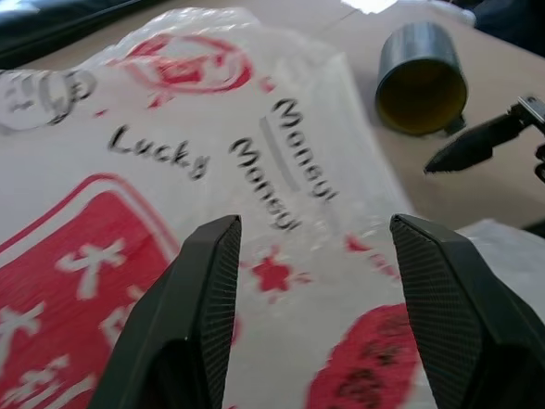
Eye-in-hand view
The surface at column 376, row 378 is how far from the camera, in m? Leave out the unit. 0.193
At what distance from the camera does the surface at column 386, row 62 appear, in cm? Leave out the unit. 31.1
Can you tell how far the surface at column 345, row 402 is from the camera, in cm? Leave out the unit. 18.2
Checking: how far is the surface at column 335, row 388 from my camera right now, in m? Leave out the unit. 0.186
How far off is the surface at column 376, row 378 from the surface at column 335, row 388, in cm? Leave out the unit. 2.4
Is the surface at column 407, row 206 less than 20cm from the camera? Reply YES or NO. NO
